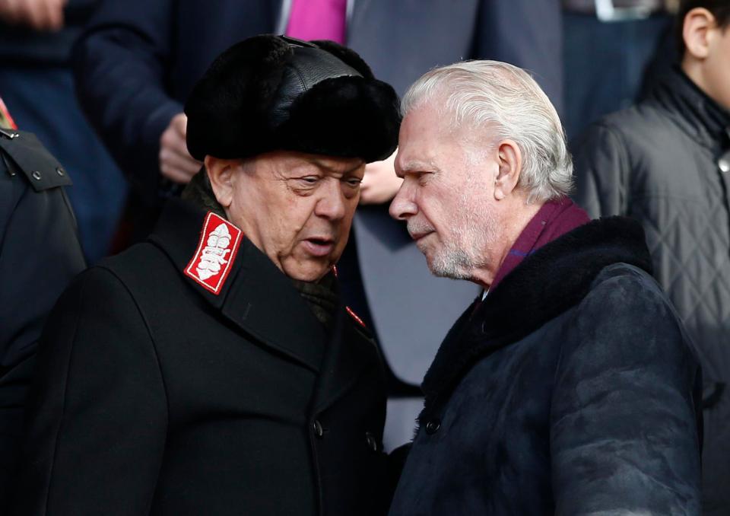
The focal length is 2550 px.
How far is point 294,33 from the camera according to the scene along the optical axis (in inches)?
267

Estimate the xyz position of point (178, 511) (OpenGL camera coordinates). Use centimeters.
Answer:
(-35, -48, -482)

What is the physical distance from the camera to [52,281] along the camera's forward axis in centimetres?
547

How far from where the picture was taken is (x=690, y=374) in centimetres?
416

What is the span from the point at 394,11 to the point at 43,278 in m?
1.77

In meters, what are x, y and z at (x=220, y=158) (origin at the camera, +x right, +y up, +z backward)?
(-0.31, 0.21, -5.41)

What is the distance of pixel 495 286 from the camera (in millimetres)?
4594

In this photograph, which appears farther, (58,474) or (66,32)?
(66,32)

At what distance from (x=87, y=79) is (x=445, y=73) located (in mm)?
2338

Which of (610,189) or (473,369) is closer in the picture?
(473,369)

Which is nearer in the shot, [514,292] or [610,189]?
[514,292]

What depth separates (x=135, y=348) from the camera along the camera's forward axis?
189 inches

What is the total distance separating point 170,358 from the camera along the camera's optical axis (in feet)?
16.0

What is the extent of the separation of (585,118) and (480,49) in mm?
2987

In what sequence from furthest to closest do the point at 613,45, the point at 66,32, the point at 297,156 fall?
the point at 613,45 > the point at 66,32 > the point at 297,156

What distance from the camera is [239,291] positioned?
521 centimetres

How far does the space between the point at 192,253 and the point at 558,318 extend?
1.13 metres

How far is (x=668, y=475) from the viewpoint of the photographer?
3.70 meters

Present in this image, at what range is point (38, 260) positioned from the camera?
5445mm

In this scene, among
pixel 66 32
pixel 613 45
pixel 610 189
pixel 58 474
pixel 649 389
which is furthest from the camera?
pixel 613 45

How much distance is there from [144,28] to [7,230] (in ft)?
6.28

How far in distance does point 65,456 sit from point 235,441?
0.46 meters

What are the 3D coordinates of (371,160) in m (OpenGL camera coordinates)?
(0.01, 0.21, -5.58)
